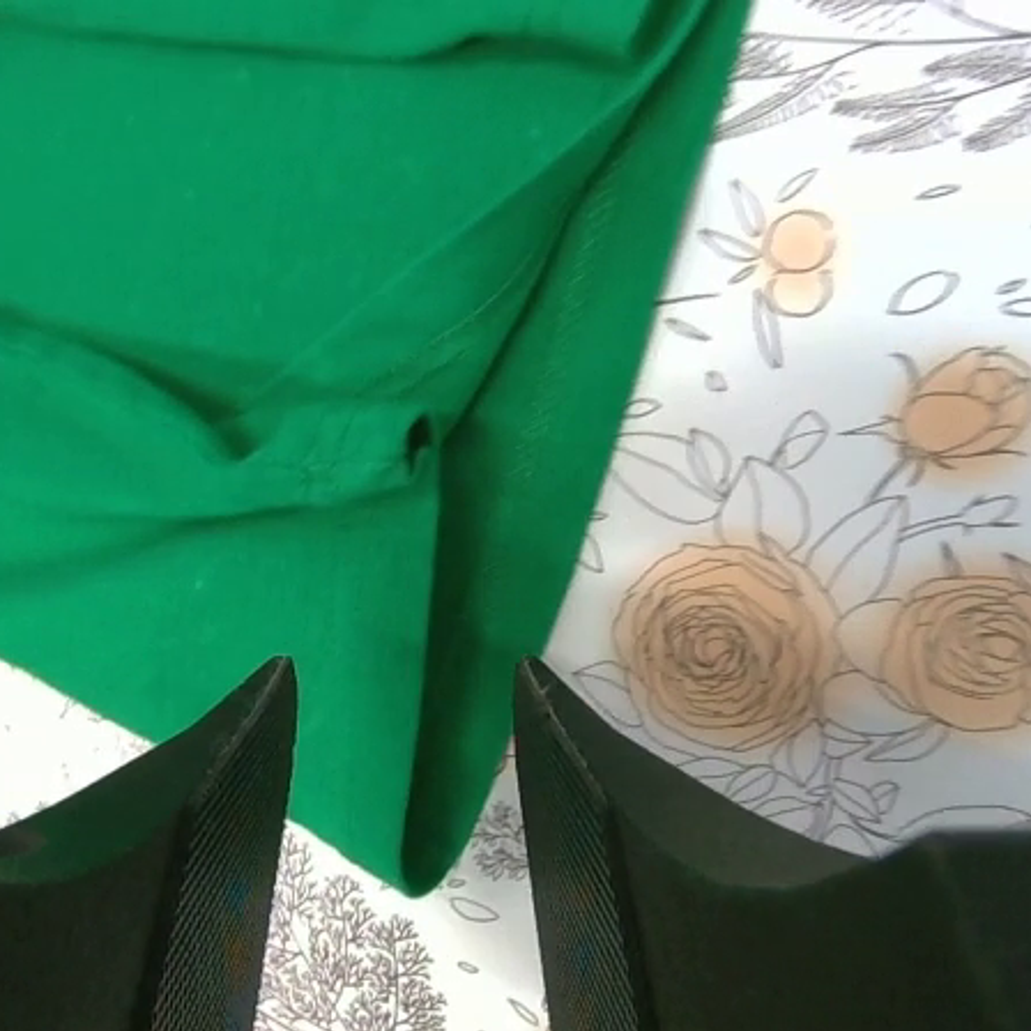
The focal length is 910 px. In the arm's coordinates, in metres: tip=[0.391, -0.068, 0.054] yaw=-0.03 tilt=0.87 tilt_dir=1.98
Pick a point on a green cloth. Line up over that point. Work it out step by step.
Green cloth: pixel (157, 346)
Going straight down, the gripper lands at: (494, 637)
Offset right in the image: about -0.086 m
Offset up in the image: about 0.063 m
Image right, in the arm's axes = (cos(yaw), sin(yaw)) = (cos(-0.03), sin(-0.03)) = (1.000, -0.030)
Image up, in the arm's axes = (-sin(yaw), cos(yaw)) = (0.030, 1.000)
Move = offset right * image right + offset up * image up = -0.086 * (1.000, -0.030) + 0.063 * (0.030, 1.000) = (-0.084, 0.066) m
Goal = tip + move = (0.391, -0.068) + (-0.084, 0.066) = (0.307, -0.002) m
Distance to move = sqrt((-0.084)^2 + 0.066^2) = 0.107 m
Lined up before the move (within 0.02 m)? 0.107 >= 0.02, so no
